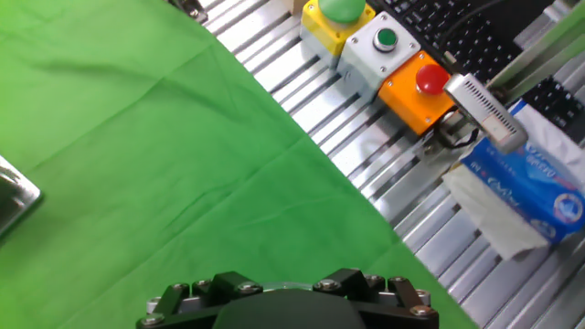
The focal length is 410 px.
The surface at (x=317, y=90) is how far from the surface at (x=267, y=25)? A rough figure will do.
Answer: Straight line: 5 in.
Tell me the distance from the viewpoint to the surface at (x=365, y=50). A rough figure will do.
Answer: It's 20 in away.
What's the camera's distance to the surface at (x=267, y=25)? A rough figure will do.
Answer: Its depth is about 24 in.
